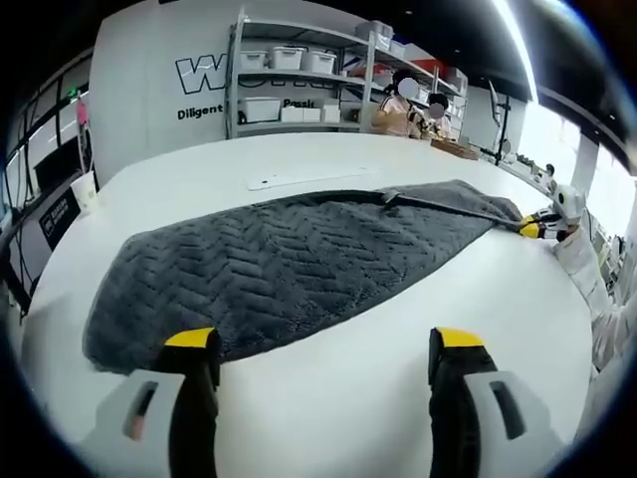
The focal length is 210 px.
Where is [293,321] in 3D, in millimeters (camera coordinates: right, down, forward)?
(-19, 54, 130)

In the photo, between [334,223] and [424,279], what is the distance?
4.33 inches

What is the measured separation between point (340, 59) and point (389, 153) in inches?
104.27

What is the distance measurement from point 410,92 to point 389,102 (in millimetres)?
209

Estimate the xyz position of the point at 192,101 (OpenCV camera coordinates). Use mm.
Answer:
(-1440, -1524, 1623)

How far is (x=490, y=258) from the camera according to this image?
0.22 m

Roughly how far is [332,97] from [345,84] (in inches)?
10.81

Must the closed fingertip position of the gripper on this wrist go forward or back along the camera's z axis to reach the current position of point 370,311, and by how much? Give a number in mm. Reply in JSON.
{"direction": "forward", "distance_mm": 29}

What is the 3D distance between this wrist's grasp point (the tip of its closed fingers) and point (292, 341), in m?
0.03

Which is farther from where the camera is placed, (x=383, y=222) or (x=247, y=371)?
(x=383, y=222)

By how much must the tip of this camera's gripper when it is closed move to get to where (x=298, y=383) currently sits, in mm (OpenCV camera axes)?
(-12, 37, -20)

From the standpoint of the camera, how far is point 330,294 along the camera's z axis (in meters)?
0.15

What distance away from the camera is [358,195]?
279 mm

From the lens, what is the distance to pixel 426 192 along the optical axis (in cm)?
34.0

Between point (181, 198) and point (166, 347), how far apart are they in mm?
298

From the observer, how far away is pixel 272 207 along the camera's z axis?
246 millimetres

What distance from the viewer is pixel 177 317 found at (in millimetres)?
116

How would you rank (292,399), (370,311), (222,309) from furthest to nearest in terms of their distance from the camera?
(370,311), (222,309), (292,399)

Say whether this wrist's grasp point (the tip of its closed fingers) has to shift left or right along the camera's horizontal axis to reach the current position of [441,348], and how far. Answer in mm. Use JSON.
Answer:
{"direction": "right", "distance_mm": 56}

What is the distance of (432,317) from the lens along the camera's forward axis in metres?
0.15

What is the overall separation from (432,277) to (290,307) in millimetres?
140

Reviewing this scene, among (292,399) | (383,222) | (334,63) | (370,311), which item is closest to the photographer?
(292,399)

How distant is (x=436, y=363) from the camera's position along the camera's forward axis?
0.07m

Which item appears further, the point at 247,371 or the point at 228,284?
the point at 228,284

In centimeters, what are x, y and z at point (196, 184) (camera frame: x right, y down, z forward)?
(-24.0, -10.3, 34.1)

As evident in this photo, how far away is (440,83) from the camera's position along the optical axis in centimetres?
255.6

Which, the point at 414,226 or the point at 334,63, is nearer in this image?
the point at 414,226
